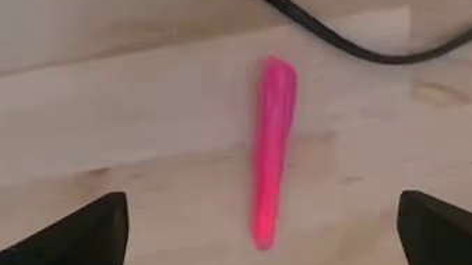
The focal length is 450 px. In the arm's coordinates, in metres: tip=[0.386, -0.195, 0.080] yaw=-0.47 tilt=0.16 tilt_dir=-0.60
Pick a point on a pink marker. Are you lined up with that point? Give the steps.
Pink marker: at (274, 147)
Where the gripper would land: (219, 109)
Error right in the picture ≈ 0.022 m
Error up in the picture ≈ -0.015 m
Picture right, in the arm's axes = (cos(yaw), sin(yaw)) = (cos(-0.47), sin(-0.47)) = (0.892, -0.453)
Picture up, in the arm's axes = (-sin(yaw), cos(yaw)) = (0.453, 0.892)
Move = error right * picture right + error up * picture up = 0.022 * (0.892, -0.453) + (-0.015) * (0.453, 0.892) = (0.013, -0.023) m
New position = tip + move = (0.386, -0.195) + (0.013, -0.023) = (0.399, -0.218) m
Distance to move = sqrt(0.013^2 + (-0.023)^2) = 0.026 m
Lined up (within 0.02 m)? 0.026 >= 0.02, so no
